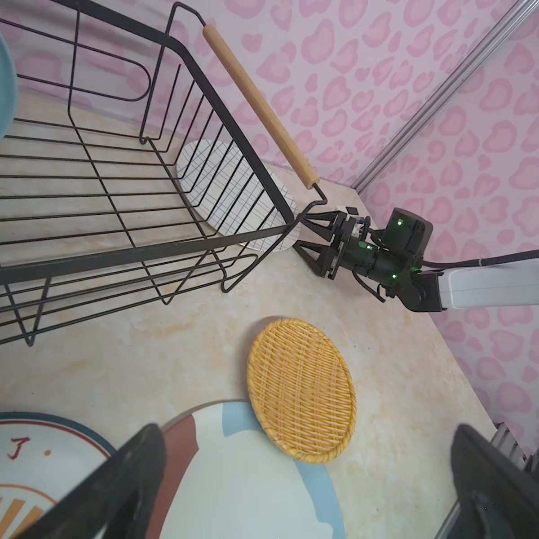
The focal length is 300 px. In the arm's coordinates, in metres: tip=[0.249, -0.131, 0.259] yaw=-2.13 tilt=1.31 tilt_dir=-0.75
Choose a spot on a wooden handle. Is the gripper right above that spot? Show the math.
Wooden handle: at (227, 59)
Going straight down, the gripper lands at: (113, 534)
Offset right in the picture ≈ -0.078 m (as if seen from straight overhead; perspective puts the point's pixel right of the landing spot)
Offset up in the picture ≈ 0.410 m
Picture right, in the arm's axes = (cos(yaw), sin(yaw)) = (cos(-2.13), sin(-2.13)) = (-0.531, -0.848)
Picture up, in the arm's axes = (-sin(yaw), cos(yaw)) = (0.848, -0.531)
Move = offset right × picture right + offset up × picture up = -0.078 × (-0.531, -0.848) + 0.410 × (0.848, -0.531) = (0.389, -0.152) m
Goal = tip + move = (0.249, -0.131) + (0.389, -0.152) = (0.638, -0.283) m
Distance to move = √(0.389² + (-0.152)²) = 0.418 m
Lined up (within 0.02 m)? 0.418 ≥ 0.02, so no
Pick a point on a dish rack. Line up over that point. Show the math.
Dish rack: at (63, 232)
Going straight down, the gripper lands at: (113, 534)
Offset right in the picture ≈ -0.149 m
Offset up in the picture ≈ 0.237 m
Picture right, in the arm's axes = (cos(yaw), sin(yaw)) = (cos(-2.13), sin(-2.13)) = (-0.531, -0.848)
Picture up, in the arm's axes = (-sin(yaw), cos(yaw)) = (0.848, -0.531)
Move = offset right × picture right + offset up × picture up = -0.149 × (-0.531, -0.848) + 0.237 × (0.848, -0.531) = (0.280, 0.001) m
Goal = tip + move = (0.249, -0.131) + (0.280, 0.001) = (0.529, -0.130) m
Distance to move = √(0.280² + 0.001²) = 0.280 m
Lined up to begin with (within 0.02 m)? 0.280 ≥ 0.02, so no
